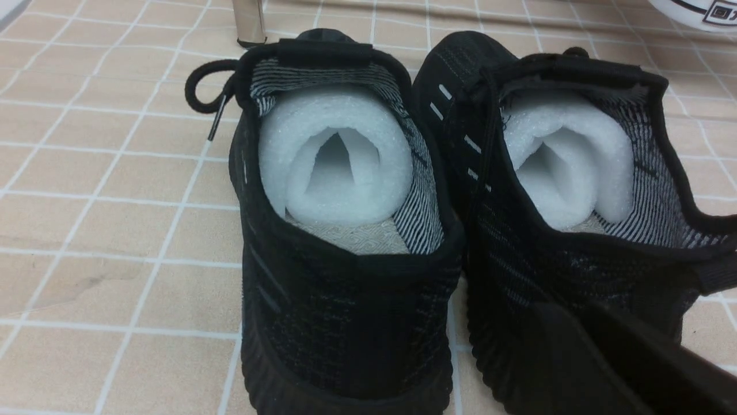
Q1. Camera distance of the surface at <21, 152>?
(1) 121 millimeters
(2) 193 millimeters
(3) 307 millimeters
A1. 3

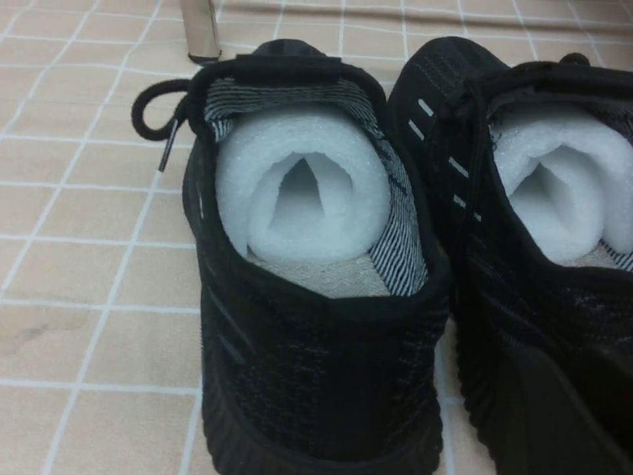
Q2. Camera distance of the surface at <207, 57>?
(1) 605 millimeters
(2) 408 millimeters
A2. 2

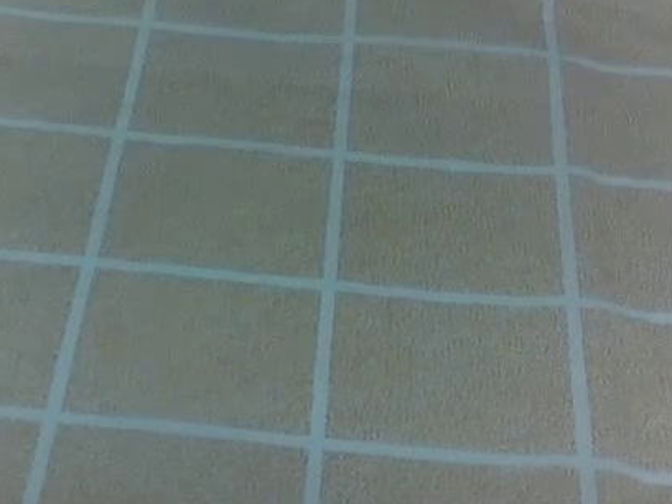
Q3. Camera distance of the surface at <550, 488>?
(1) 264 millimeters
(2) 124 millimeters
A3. 1

